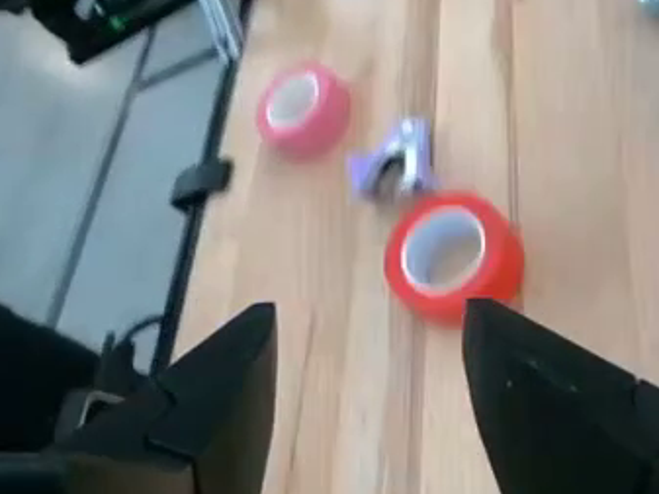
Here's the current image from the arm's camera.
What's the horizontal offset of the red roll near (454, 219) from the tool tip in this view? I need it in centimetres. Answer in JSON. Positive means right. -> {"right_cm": 5.8}
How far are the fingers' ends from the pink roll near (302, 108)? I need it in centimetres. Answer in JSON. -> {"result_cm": 31.9}
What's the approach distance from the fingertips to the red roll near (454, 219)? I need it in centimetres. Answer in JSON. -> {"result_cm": 18.3}
